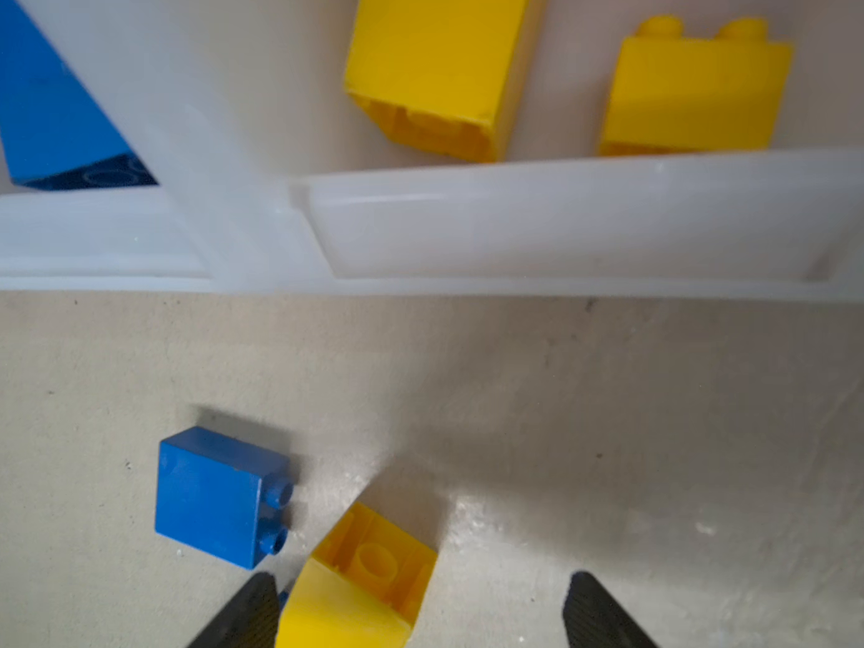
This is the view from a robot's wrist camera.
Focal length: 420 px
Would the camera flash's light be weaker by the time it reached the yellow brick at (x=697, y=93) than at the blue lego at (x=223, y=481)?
No.
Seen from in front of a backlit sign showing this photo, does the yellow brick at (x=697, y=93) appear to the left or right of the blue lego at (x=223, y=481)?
Right.
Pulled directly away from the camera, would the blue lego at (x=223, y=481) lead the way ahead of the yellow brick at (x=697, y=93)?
Yes.
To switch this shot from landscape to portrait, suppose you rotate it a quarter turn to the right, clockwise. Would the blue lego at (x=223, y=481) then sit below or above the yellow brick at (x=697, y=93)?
Above.
